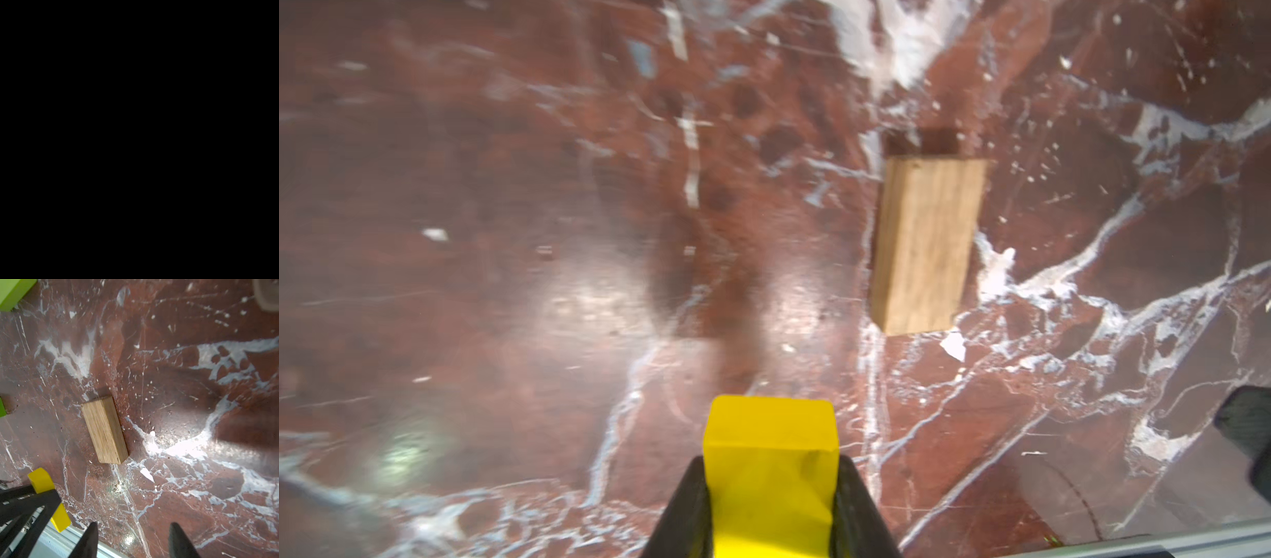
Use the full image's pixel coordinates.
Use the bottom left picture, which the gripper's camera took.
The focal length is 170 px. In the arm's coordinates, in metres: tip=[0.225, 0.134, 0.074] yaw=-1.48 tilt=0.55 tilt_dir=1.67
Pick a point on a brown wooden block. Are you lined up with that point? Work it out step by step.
Brown wooden block: pixel (105, 430)
Going straight down, the gripper lands at: (177, 460)
Error right in the image ≈ -0.065 m
Error up in the image ≈ 0.015 m
Image right, in the arm's axes = (cos(yaw), sin(yaw)) = (cos(-1.48), sin(-1.48)) = (0.091, -0.996)
Image up, in the arm's axes = (-sin(yaw), cos(yaw)) = (0.996, 0.091)
Move = error right × image right + error up × image up = -0.065 × (0.091, -0.996) + 0.015 × (0.996, 0.091) = (0.009, 0.066) m
Goal = tip + move = (0.225, 0.134) + (0.009, 0.066) = (0.234, 0.200) m
Distance to move = √(0.009² + 0.066²) = 0.067 m
Lined up (within 0.02 m)? 0.067 ≥ 0.02, so no
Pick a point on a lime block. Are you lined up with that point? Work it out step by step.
Lime block: pixel (8, 289)
Going straight down, the gripper lands at: (177, 460)
Error right in the image ≈ -0.166 m
Error up in the image ≈ 0.123 m
Image right, in the arm's axes = (cos(yaw), sin(yaw)) = (cos(-1.48), sin(-1.48)) = (0.091, -0.996)
Image up, in the arm's axes = (-sin(yaw), cos(yaw)) = (0.996, 0.091)
Move = error right × image right + error up × image up = -0.166 × (0.091, -0.996) + 0.123 × (0.996, 0.091) = (0.107, 0.177) m
Goal = tip + move = (0.225, 0.134) + (0.107, 0.177) = (0.332, 0.311) m
Distance to move = √(0.107² + 0.177²) = 0.207 m
Lined up (within 0.02 m)? 0.207 ≥ 0.02, so no
